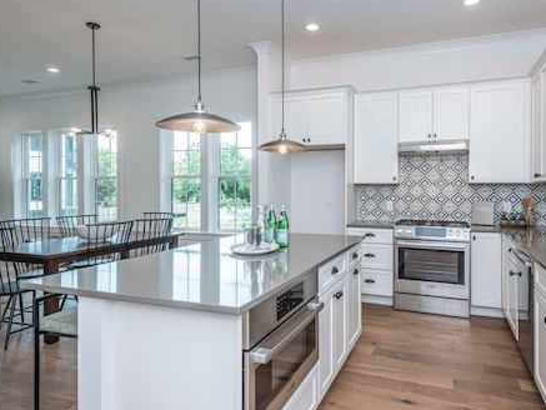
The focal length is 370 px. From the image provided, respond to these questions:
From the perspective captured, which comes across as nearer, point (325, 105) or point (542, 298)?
point (542, 298)

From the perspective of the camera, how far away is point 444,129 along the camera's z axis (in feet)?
12.4

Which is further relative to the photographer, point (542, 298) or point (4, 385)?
point (4, 385)

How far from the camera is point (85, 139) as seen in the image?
6367mm

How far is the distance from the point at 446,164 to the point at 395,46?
59.0 inches

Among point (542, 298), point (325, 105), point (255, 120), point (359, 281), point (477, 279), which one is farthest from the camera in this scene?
point (255, 120)

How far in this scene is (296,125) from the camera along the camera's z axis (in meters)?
4.31

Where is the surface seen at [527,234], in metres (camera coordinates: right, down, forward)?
(2.33, 0.27, 3.12)

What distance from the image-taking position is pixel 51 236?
6.72 meters

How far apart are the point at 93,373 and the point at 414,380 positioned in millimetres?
1959

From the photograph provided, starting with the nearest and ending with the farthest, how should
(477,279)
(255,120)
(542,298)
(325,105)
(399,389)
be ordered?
(542,298)
(399,389)
(477,279)
(325,105)
(255,120)

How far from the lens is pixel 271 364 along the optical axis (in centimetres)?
153

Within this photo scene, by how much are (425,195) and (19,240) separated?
6.69 metres

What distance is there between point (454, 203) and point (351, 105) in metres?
1.63

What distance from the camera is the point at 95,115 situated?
168 inches

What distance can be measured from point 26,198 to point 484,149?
7.51 meters

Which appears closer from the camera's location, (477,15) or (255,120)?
(477,15)

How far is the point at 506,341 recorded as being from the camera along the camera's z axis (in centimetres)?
294

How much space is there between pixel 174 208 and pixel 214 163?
3.23 ft

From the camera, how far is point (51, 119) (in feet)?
22.1

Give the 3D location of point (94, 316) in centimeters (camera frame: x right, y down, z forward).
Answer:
(-69, 44, 153)

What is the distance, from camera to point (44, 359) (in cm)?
302

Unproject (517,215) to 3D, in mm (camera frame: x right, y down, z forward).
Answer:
(2614, 113, 3654)
